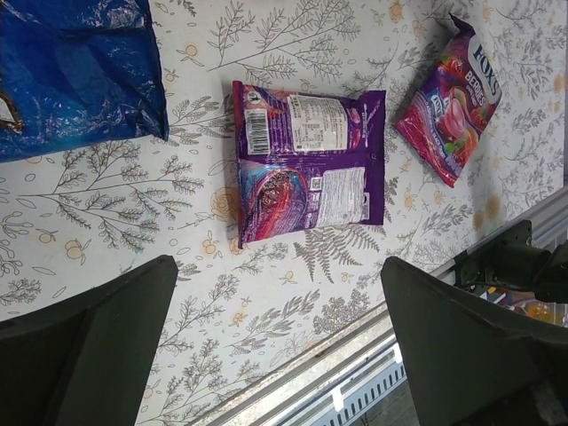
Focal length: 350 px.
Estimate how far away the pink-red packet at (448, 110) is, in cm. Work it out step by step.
True span ≈ 14.5 cm
Edges: (424, 159), (481, 46)
Span in the image = √((481 − 424)² + (159 − 46)²) = 127 px
Distance from the camera = focal length × true span / span in the image = 350 × 14.5 / 127 = 40.0 cm
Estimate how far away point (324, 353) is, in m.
0.384
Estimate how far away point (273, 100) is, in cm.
28.1
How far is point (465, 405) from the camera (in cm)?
8.2
